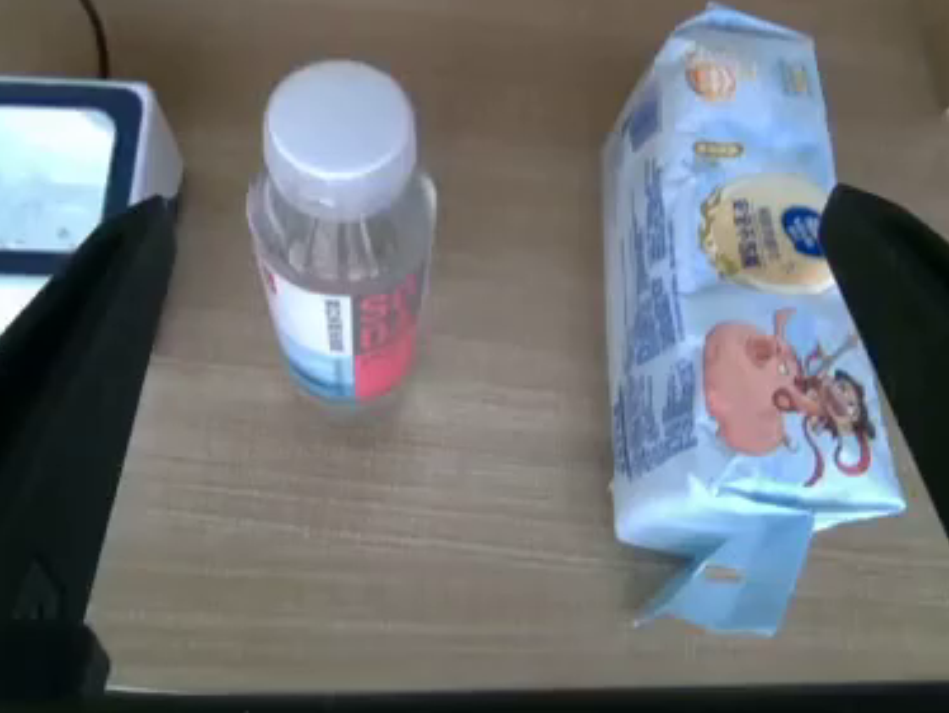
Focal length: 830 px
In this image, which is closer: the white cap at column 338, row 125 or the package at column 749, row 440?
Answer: the white cap
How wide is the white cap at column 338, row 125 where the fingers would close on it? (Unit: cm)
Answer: ~4 centimeters
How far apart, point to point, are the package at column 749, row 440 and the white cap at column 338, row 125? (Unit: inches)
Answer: ~7 inches
